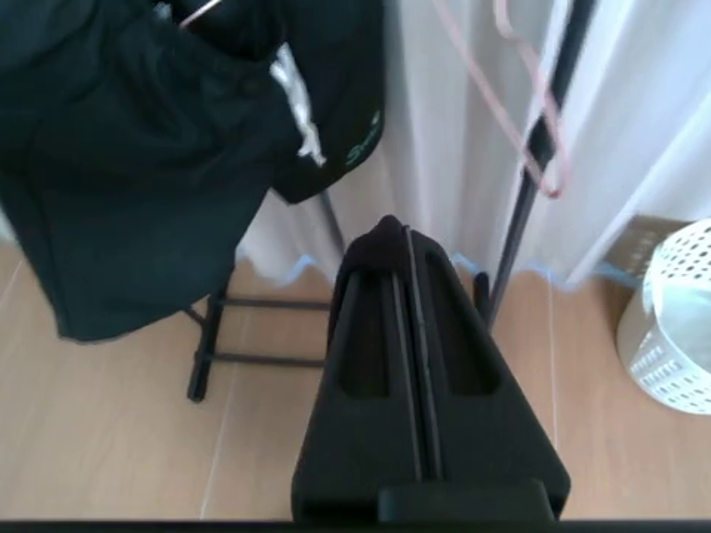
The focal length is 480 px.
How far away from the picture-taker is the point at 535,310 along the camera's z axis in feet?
4.320

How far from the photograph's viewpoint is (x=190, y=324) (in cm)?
144.1

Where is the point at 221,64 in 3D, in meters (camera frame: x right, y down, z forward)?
(-0.121, -0.184, 0.442)

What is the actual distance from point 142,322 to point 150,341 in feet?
2.766

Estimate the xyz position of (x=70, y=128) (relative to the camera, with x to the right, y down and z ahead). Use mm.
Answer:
(-252, -123, 432)

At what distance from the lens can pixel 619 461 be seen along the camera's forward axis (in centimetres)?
112.3

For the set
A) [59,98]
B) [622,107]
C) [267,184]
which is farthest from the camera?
[622,107]

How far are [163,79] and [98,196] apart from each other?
140 millimetres

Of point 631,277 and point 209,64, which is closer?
point 209,64

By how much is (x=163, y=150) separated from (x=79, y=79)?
95mm

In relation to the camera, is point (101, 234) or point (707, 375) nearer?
point (101, 234)

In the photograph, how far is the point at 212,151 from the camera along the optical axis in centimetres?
53.0

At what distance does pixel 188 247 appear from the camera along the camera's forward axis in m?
0.622

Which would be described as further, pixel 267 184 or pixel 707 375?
pixel 707 375

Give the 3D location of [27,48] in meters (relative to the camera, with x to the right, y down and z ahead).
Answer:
(-0.258, -0.172, 0.383)

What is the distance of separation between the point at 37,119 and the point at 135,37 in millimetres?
109

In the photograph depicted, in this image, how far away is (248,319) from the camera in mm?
1428

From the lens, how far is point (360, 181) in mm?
1005

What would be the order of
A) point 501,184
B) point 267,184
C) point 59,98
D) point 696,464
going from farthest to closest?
point 696,464
point 501,184
point 267,184
point 59,98

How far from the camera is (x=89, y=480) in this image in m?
1.268

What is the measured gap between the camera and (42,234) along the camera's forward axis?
0.501 metres

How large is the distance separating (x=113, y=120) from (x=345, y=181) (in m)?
0.574

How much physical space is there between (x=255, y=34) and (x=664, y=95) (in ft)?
2.016
